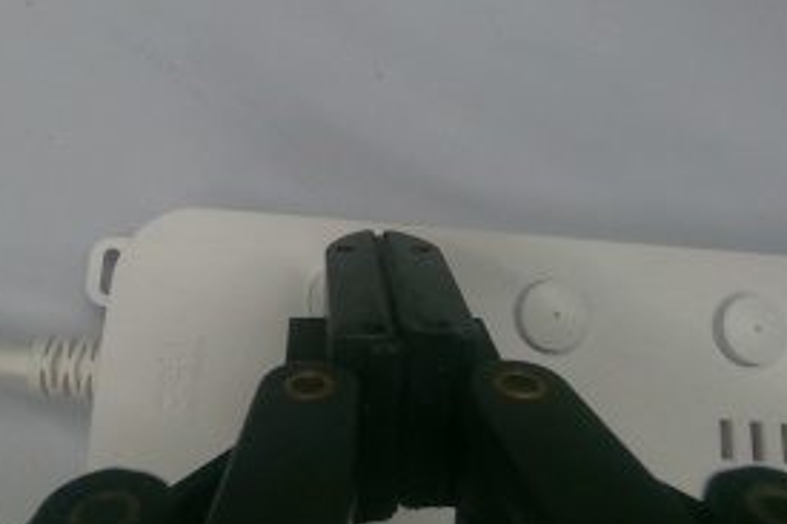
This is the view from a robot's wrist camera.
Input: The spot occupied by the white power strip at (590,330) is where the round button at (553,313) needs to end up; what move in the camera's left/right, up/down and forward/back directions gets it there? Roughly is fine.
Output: 8 mm to the right, then 4 mm down, then 0 mm forward
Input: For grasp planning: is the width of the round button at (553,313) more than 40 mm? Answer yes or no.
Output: no
